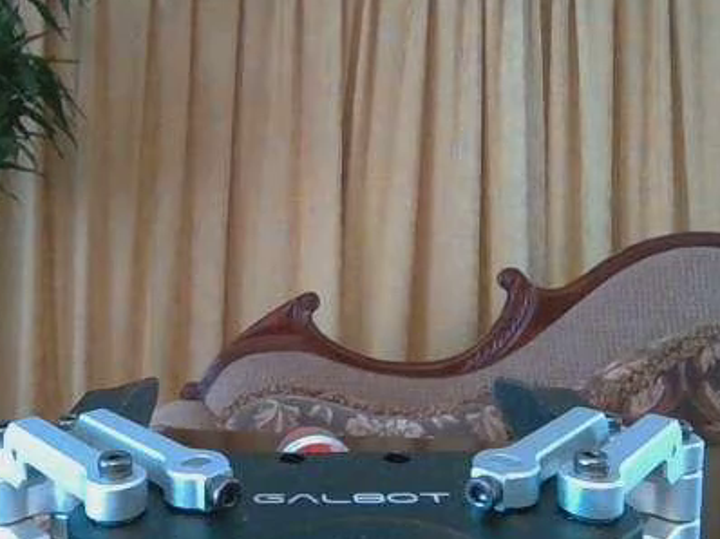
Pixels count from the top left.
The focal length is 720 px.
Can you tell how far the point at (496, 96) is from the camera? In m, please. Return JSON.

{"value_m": 2.5}

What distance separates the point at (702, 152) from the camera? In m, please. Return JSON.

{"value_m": 2.6}

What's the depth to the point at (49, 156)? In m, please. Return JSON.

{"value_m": 2.5}

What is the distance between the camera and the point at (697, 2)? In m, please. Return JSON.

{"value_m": 2.6}

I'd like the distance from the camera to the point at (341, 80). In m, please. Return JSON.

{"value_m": 2.5}

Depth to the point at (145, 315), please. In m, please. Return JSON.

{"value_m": 2.5}

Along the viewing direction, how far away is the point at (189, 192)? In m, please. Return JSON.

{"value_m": 2.5}

